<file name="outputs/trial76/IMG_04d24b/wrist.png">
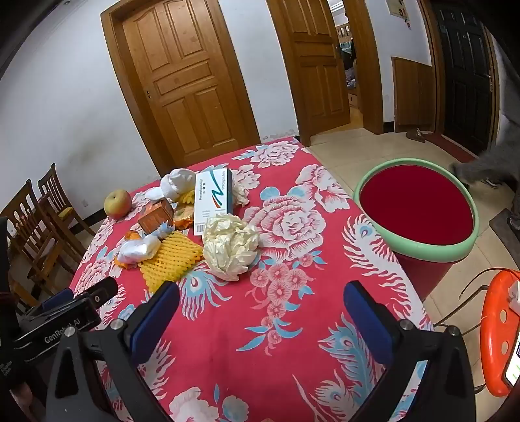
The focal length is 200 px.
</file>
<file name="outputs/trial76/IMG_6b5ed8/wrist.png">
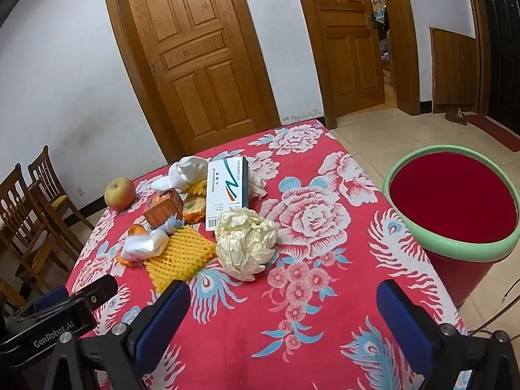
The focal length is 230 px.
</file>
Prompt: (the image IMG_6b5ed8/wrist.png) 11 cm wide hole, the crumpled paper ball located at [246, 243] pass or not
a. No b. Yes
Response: b. Yes

